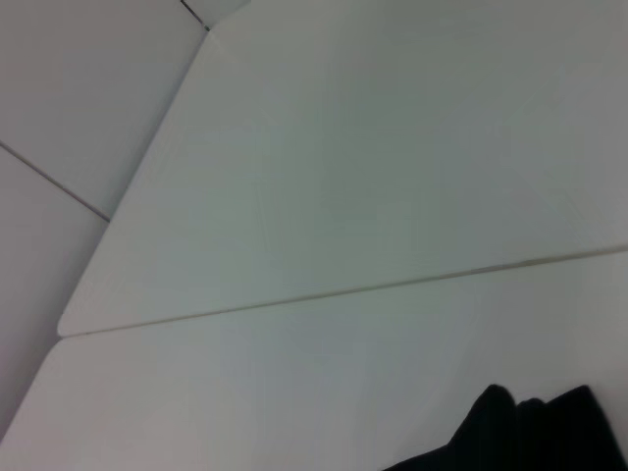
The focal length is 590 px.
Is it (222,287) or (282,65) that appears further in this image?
(282,65)

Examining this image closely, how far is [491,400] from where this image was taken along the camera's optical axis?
31.1 cm

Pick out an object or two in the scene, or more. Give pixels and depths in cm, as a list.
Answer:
- black shirt (529, 432): 28.8 cm

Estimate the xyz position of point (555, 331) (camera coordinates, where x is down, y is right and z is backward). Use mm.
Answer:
(50, 124, -315)

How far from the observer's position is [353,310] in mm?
419

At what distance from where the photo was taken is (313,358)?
41.7 cm

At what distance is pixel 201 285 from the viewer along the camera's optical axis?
22.48 inches

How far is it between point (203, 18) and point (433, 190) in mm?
712

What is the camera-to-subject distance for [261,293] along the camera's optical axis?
50.1cm

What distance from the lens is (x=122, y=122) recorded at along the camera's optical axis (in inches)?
34.24

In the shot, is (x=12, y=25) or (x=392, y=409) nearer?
(x=392, y=409)

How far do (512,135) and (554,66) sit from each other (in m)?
0.065

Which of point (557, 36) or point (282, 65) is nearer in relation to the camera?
point (557, 36)

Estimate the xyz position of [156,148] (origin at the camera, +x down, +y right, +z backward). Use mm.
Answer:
(-129, -237, -869)

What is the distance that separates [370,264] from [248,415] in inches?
5.47

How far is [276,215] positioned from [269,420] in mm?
208

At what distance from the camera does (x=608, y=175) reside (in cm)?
35.1

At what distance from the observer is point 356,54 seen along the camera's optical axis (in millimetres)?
643
